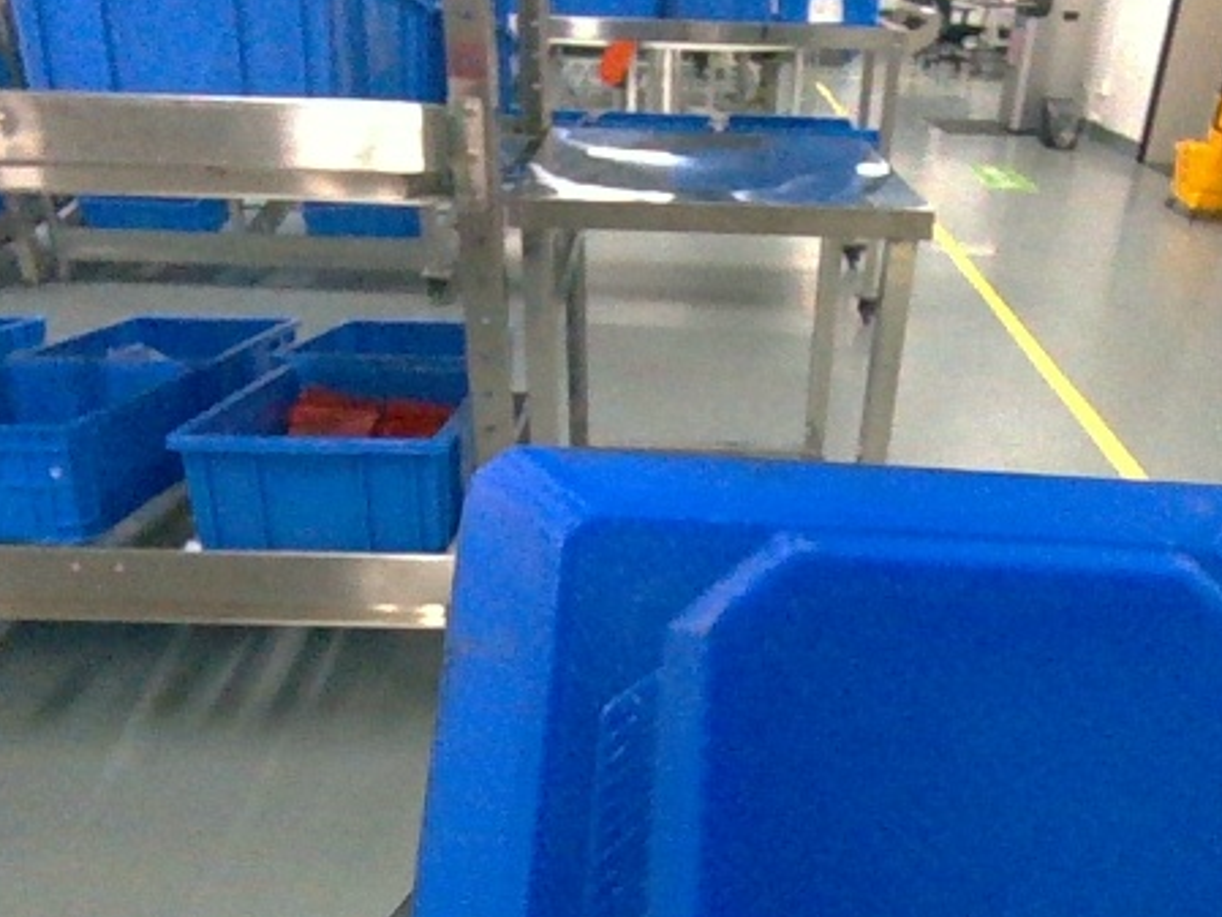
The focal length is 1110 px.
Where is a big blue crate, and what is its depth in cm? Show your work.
Position in the image: (265, 485)
Opposite edges: (172, 436), (464, 436)
Size in pixels = 464 − 172 = 292 px
Actual size ≈ 35.7 cm
Distance from the camera = focal length × actual size ÷ size in pixels = 1110 × 35.7 ÷ 292 = 135.7 cm
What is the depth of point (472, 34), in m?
1.22
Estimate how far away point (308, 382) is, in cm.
180.3
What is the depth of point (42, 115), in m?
1.13
